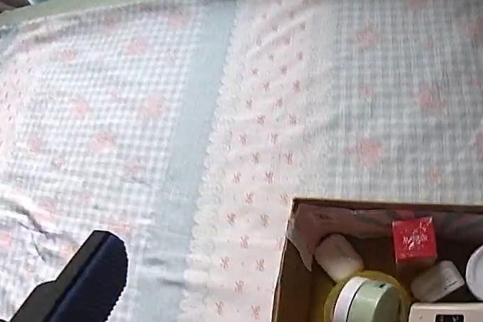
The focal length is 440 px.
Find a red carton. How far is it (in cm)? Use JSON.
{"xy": [413, 238], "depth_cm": 41.5}
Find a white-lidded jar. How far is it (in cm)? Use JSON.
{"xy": [481, 268], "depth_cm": 42.7}
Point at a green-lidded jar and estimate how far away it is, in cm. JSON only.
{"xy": [365, 305], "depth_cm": 39.9}
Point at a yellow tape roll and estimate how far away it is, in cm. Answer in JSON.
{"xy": [331, 302], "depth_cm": 44.9}
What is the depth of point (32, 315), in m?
0.07
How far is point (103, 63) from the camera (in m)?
0.79
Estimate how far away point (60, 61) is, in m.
0.82
